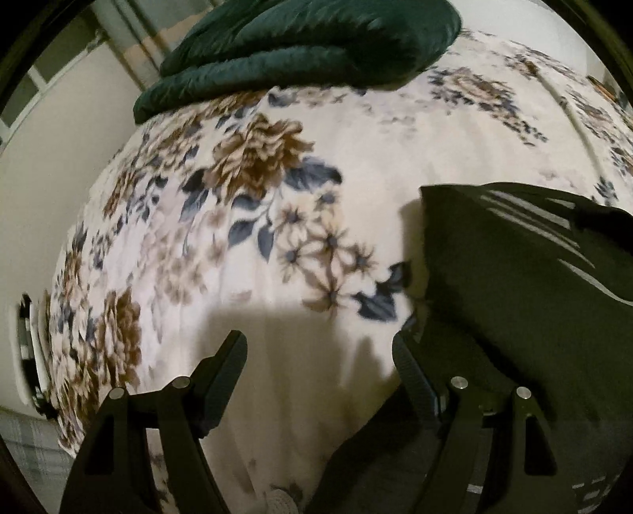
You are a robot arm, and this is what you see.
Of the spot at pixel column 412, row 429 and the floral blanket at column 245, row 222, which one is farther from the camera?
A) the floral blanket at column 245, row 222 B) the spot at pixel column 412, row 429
A
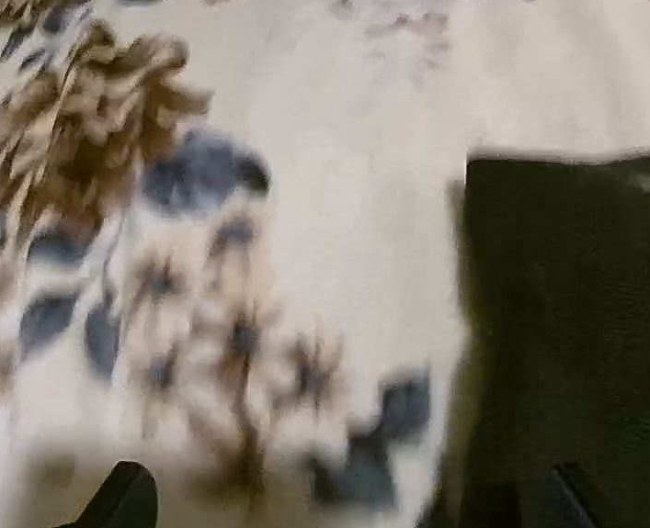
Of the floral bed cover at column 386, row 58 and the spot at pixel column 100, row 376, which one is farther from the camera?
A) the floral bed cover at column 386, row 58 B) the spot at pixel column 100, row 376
A
